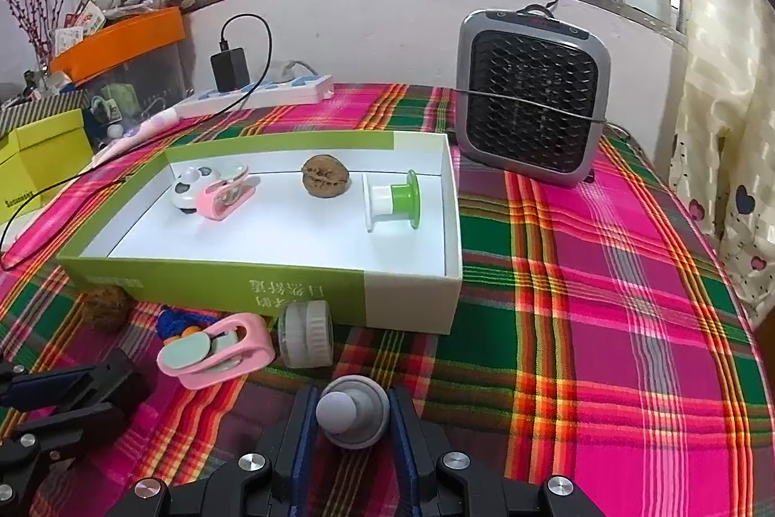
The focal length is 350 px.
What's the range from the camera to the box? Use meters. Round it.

approximately 0.15 m

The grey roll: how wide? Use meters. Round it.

approximately 0.02 m

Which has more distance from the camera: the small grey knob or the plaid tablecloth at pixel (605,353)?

the plaid tablecloth

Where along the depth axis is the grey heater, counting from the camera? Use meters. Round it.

approximately 0.19 m

